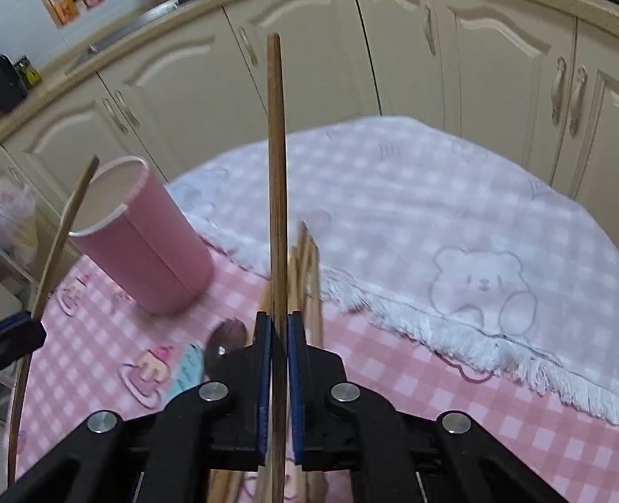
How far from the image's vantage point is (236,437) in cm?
7.0

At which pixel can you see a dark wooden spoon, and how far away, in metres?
(226, 337), 0.255 metres

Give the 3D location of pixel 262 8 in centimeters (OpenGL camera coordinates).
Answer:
(-12.9, 74.2, -90.6)

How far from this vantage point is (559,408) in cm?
16.2

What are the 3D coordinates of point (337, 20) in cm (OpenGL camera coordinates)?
(10.9, 76.6, -101.5)

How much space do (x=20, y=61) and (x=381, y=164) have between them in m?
1.625

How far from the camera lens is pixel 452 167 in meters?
0.294

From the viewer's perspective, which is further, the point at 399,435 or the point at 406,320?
the point at 406,320

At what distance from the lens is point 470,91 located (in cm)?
77.1

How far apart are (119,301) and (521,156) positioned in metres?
0.841

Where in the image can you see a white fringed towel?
(451, 247)

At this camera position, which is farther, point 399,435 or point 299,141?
point 299,141

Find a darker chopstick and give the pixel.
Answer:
(275,155)

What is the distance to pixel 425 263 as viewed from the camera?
24.8 centimetres

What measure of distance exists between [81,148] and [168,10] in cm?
60.7

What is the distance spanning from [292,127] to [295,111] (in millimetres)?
63

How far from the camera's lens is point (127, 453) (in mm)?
63

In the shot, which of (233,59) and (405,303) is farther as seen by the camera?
(233,59)

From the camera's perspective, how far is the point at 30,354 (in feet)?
0.476

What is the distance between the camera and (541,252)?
0.224 metres
